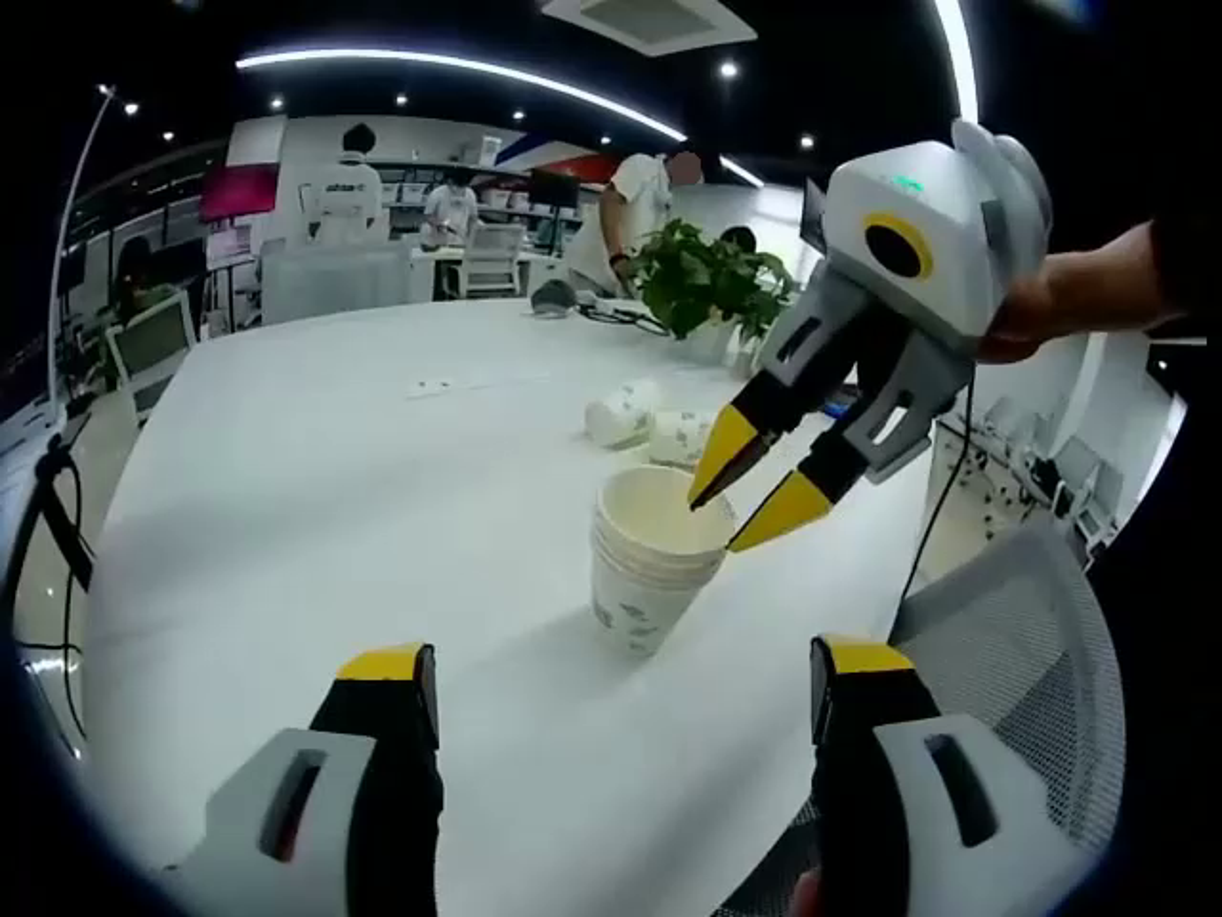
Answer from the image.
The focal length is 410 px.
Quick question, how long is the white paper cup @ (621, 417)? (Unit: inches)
Probably 3.5 inches.

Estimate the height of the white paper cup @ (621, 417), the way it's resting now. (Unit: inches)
It stands 2.5 inches high.

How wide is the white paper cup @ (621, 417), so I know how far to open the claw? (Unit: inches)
2.4 inches, roughly.

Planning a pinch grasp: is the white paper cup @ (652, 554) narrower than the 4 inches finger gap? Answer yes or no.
Yes

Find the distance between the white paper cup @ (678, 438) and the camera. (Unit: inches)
It's about 17.1 inches away.

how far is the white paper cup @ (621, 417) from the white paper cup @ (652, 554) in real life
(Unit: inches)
Best guess: 11.1 inches.

